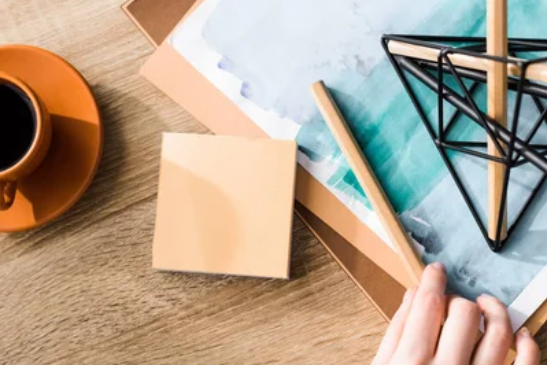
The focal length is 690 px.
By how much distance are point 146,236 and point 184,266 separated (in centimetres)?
4

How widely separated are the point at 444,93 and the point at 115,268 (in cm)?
29

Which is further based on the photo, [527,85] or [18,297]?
[18,297]

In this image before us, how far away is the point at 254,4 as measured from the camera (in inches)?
22.0

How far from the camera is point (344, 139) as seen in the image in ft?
1.75

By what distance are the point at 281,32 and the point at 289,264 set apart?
18cm

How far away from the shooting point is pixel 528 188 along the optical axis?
1.72ft

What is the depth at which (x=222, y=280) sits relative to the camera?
1.81 ft

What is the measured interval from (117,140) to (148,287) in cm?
12

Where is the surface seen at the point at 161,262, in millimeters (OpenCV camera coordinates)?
(-87, 62, 540)

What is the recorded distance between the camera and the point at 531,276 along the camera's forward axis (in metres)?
0.52

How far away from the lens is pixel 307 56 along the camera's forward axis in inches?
21.8

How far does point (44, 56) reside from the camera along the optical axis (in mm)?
553

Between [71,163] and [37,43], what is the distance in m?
0.10

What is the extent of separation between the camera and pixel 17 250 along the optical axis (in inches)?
22.3

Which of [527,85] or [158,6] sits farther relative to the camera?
[158,6]

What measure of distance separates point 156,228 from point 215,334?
95 mm

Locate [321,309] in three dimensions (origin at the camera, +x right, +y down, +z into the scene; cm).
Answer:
(4, 10, 54)

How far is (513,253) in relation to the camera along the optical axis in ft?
1.71

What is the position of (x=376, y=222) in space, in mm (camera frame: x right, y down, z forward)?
(81, 32, 540)
